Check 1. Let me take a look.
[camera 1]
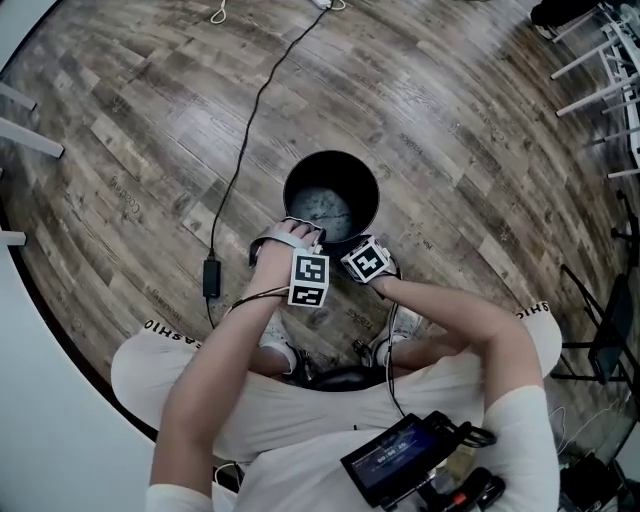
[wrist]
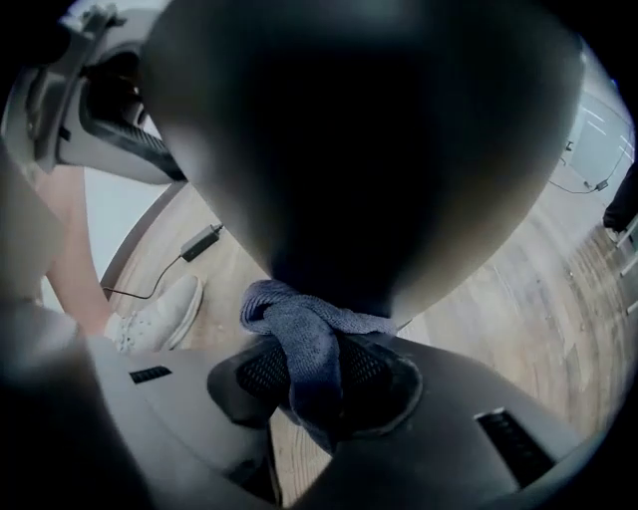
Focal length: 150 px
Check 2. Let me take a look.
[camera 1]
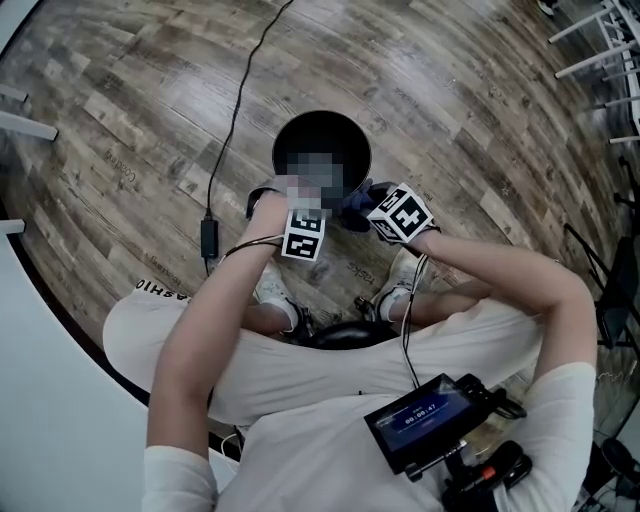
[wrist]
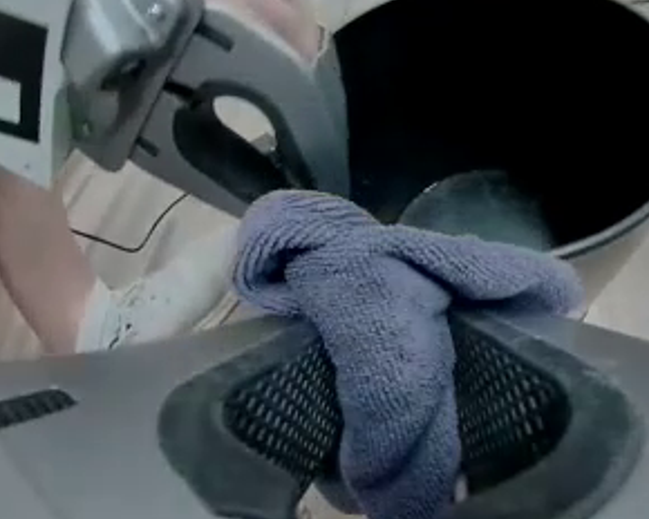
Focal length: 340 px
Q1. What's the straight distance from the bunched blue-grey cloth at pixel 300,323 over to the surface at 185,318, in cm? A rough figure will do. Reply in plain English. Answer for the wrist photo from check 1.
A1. Estimated: 31 cm.

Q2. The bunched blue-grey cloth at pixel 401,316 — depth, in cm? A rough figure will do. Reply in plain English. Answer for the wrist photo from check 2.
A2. Roughly 7 cm.

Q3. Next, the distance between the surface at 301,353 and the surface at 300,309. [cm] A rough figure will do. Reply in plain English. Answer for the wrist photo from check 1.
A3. I'd say 2 cm.

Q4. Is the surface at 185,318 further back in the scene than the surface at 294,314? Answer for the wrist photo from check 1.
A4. Yep.

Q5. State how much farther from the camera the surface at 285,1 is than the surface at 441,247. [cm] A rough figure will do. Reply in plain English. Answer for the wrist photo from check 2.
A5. 4 cm, approximately.

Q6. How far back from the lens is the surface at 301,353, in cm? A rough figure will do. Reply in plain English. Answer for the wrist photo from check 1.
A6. That's 6 cm.

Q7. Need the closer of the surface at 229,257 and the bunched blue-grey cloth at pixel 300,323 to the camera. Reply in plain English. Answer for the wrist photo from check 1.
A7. It looks like the bunched blue-grey cloth at pixel 300,323 is nearer.

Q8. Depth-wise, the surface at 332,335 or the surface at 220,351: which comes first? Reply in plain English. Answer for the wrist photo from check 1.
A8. The surface at 220,351, it seems.

